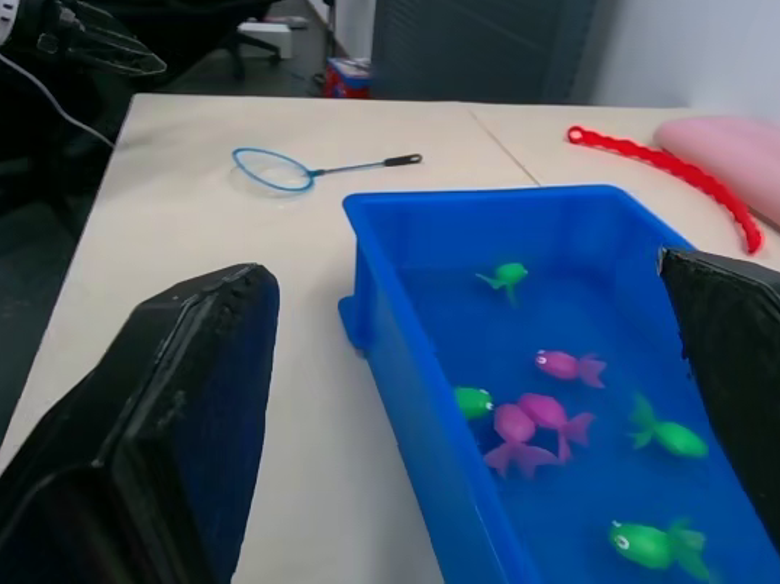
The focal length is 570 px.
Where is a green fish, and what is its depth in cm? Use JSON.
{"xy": [509, 273], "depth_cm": 38.1}
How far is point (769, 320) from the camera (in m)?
0.070
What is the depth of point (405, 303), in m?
0.249
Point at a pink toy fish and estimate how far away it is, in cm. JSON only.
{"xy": [515, 428], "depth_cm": 27.0}
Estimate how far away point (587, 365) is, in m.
0.330
